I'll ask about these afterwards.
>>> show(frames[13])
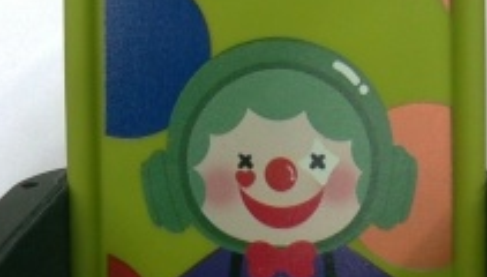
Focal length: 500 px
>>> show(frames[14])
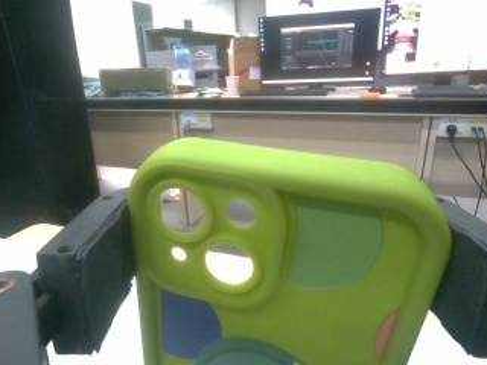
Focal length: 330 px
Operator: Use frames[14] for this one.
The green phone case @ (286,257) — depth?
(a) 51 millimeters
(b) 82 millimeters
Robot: b
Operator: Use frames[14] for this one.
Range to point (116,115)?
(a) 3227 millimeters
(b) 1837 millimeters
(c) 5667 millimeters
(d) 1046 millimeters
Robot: b
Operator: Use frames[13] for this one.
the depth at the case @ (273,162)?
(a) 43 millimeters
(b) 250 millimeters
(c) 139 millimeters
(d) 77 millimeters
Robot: d
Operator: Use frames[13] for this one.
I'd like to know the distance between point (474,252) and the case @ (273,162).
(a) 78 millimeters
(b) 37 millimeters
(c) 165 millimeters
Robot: b
